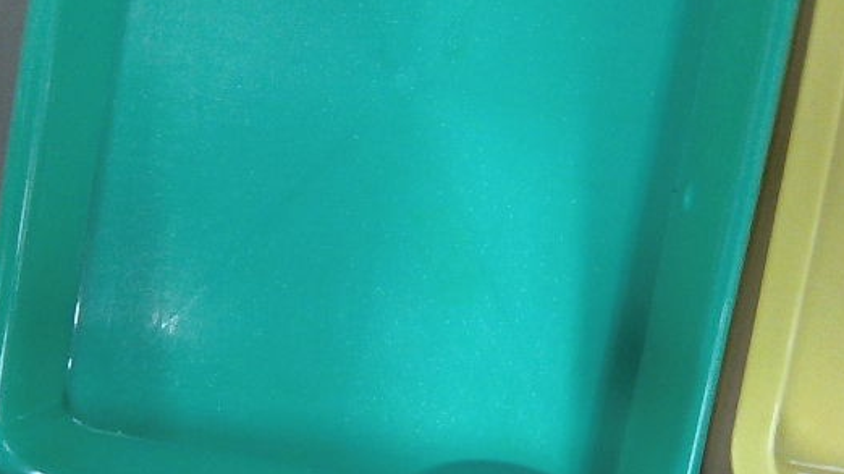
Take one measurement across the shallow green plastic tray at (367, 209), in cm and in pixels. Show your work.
Real span ≈ 24.8 cm
Opposite edges: (7, 162), (740, 267)
Apparent span = √((740 − 7)² + (267 − 162)²) = 740 px
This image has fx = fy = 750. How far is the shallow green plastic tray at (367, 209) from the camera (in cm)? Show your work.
Distance from the camera = focal length × real span / apparent span = 750 × 24.8 / 740 = 25.1 cm
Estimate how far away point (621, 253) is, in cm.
27.3
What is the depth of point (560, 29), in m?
0.269
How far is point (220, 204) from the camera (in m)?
0.275
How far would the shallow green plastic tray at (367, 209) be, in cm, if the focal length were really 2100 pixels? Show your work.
Distance from the camera = focal length × real span / apparent span = 2100 × 24.8 / 740 = 70.4 cm
